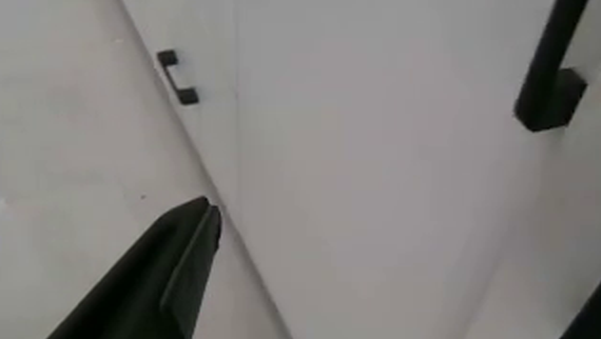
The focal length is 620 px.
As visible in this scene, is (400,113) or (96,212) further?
(96,212)

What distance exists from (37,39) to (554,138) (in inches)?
41.34

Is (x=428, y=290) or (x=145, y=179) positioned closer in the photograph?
(x=428, y=290)

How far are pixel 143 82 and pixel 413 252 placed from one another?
811 mm

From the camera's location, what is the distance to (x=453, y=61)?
11.61 inches

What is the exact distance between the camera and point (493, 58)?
264 mm

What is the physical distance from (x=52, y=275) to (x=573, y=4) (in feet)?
2.640

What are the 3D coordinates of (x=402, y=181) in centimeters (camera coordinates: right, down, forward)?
(6.1, 0.8, 37.1)

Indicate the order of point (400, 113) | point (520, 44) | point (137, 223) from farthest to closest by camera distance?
point (137, 223)
point (400, 113)
point (520, 44)

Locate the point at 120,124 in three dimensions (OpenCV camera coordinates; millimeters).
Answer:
(-274, -66, 1037)

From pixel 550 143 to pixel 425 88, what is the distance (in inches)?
3.90

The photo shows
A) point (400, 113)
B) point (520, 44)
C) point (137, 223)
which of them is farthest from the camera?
point (137, 223)

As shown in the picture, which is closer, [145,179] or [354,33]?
[354,33]

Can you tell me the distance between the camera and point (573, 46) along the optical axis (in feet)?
0.650

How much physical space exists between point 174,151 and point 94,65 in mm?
221

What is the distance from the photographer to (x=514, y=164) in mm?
262

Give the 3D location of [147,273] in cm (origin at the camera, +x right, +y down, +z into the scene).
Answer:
(-2.4, 1.7, 10.5)

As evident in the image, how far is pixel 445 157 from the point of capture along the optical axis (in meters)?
0.317

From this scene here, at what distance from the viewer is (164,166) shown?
38.93 inches

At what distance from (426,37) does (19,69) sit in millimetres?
917

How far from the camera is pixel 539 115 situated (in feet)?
0.686

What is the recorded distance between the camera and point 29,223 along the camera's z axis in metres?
0.908

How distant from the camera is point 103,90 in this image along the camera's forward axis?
1078mm
